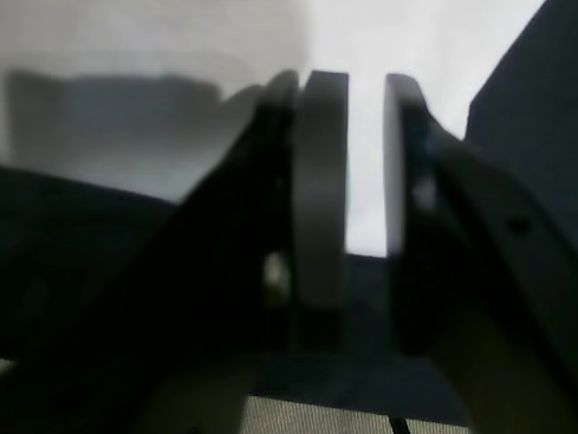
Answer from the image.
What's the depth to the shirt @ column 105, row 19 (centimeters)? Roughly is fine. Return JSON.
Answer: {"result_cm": 16}
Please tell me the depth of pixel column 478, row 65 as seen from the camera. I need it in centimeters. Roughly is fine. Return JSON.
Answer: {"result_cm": 18}
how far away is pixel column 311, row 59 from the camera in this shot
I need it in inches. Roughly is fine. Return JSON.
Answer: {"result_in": 7}
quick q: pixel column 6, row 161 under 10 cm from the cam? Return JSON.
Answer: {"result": false}
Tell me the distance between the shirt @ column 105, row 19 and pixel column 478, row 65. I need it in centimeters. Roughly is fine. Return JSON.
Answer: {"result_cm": 10}
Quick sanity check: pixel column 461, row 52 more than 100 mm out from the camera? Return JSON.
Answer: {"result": true}
